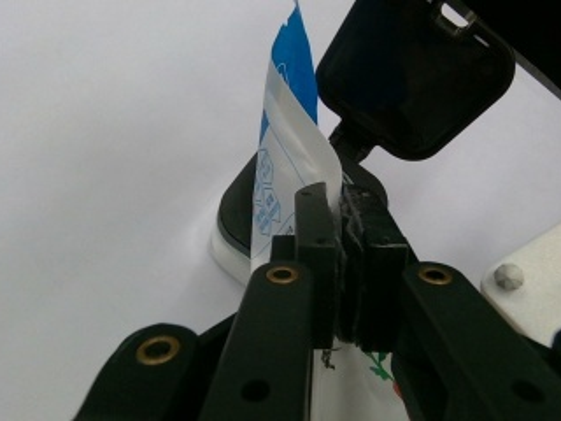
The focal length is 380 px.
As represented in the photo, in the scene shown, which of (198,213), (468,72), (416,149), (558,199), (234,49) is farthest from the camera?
(558,199)

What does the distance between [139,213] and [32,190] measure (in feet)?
0.209

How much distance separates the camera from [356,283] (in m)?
0.086

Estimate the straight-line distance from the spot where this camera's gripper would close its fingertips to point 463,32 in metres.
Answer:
0.100

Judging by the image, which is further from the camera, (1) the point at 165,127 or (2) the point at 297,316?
(1) the point at 165,127

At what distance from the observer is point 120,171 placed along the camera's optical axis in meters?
0.255

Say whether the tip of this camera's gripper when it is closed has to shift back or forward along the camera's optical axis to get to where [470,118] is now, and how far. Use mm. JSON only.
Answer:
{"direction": "forward", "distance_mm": 55}

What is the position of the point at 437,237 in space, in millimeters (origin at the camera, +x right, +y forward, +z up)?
(125, 296, -22)

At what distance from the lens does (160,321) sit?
9.13 inches

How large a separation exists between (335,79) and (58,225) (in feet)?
0.605

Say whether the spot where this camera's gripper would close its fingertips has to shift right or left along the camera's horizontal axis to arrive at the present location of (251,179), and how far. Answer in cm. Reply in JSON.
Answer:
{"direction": "left", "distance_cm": 2.8}

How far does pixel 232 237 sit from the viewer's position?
0.177 metres

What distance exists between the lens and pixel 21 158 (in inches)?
9.57

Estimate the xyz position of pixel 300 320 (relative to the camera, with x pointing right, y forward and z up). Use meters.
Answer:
(0.003, 0.062, -0.018)

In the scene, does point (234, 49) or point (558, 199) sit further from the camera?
point (558, 199)

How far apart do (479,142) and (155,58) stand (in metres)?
0.283

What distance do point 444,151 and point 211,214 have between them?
0.680ft

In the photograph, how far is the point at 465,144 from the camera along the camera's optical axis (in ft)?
1.090

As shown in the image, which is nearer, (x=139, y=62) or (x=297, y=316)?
(x=297, y=316)

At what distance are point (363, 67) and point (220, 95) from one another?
14.3cm

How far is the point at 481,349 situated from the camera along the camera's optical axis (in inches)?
2.15

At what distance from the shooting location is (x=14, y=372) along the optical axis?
0.208 metres

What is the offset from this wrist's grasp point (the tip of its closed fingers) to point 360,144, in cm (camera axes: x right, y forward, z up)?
(2.9, 9.3, 3.8)

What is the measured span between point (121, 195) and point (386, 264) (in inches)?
8.30

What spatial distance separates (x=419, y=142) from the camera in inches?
7.33

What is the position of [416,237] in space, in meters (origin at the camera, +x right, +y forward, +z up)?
(0.106, 0.292, -0.021)

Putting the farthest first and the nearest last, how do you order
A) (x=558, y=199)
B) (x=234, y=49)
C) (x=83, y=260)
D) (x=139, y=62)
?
1. (x=558, y=199)
2. (x=234, y=49)
3. (x=139, y=62)
4. (x=83, y=260)
